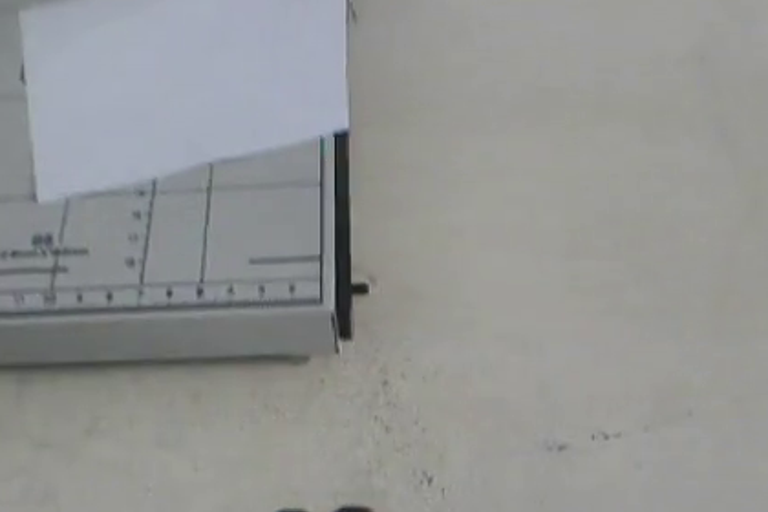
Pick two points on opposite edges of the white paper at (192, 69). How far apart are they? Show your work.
True size ≈ 12.4 cm
Edge pixels: (29, 109), (345, 33)
Size in the image = √((345 − 29)² + (109 − 33)²) = 325 px
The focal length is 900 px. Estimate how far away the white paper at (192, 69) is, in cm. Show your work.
Depth = focal length × true size ÷ size in the image = 900 × 12.4 ÷ 325 = 34.3 cm
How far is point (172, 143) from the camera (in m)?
0.33
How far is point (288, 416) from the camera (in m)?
0.31
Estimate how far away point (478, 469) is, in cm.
29.3
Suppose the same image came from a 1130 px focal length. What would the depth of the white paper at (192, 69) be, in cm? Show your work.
Depth = focal length × true size ÷ size in the image = 1130 × 12.4 ÷ 325 = 43.1 cm
